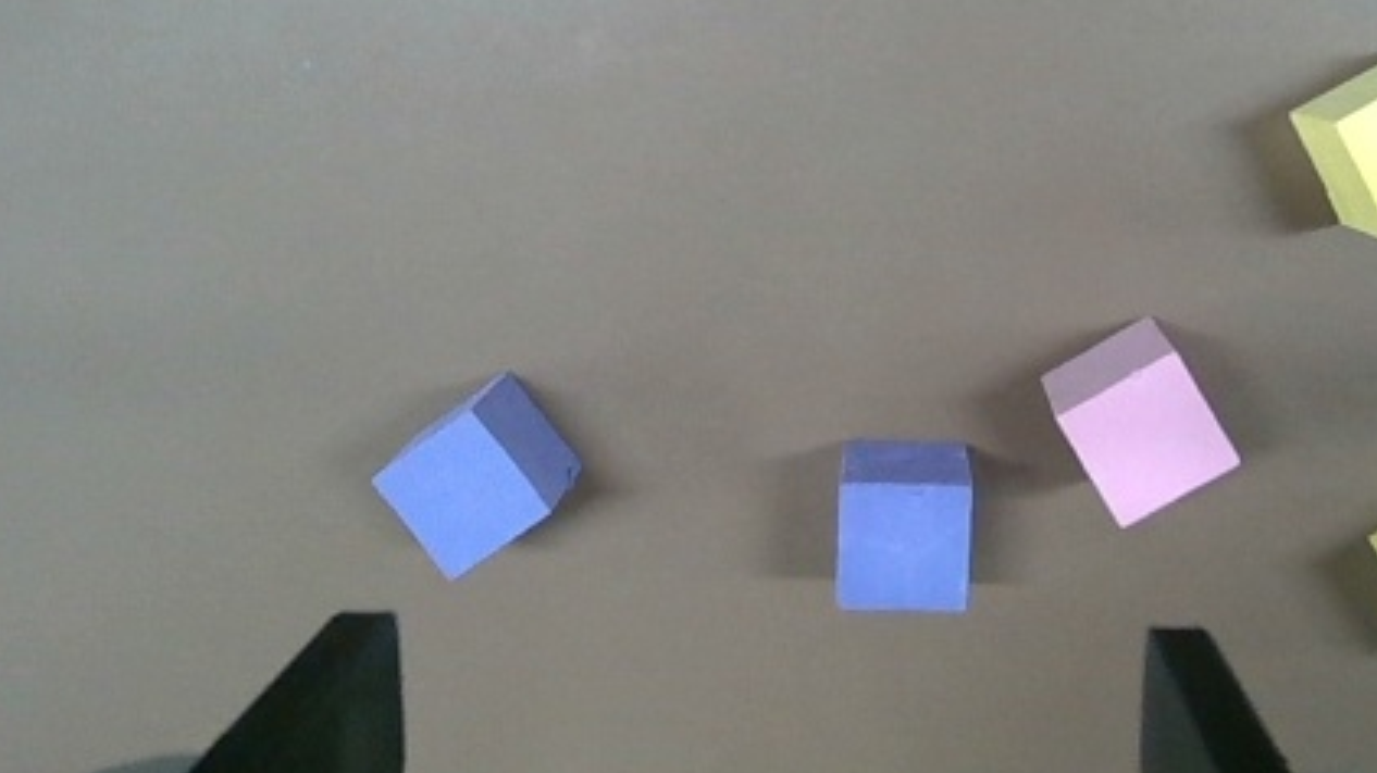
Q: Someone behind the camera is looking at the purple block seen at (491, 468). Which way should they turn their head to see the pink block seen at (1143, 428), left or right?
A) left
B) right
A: B
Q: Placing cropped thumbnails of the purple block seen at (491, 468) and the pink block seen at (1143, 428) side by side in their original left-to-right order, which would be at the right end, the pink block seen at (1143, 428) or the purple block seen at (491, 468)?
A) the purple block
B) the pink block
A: B
